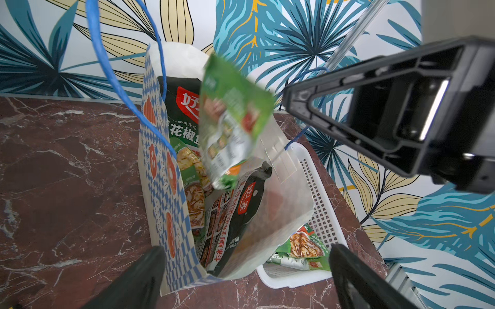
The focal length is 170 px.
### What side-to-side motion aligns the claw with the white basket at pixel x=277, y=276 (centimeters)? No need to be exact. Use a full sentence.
The left/right gap between the gripper fingers and the white basket at pixel x=277, y=276 measures 6 cm to the right.

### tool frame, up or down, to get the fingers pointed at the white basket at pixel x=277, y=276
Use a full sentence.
To aim directly at the white basket at pixel x=277, y=276, the end effector must shift, in its own frame, down.

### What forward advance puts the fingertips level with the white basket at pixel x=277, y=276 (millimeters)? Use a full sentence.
Only counting the approach direction, the white basket at pixel x=277, y=276 is forward of the fingertip plane by 140 mm.

